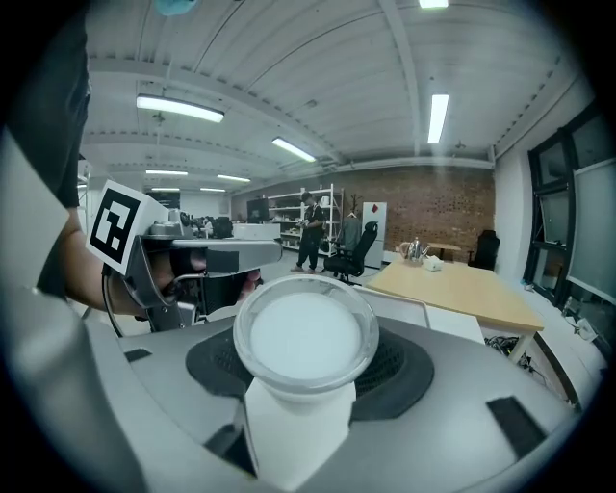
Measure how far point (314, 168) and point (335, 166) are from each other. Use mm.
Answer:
approx. 665 millimetres
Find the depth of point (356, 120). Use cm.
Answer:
approx. 202.1 centimetres
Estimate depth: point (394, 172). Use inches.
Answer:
approx. 120.5 inches
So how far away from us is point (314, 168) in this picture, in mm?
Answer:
approx. 3955 millimetres
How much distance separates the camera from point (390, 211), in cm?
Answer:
approx. 327.4 centimetres
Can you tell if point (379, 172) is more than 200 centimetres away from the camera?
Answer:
yes
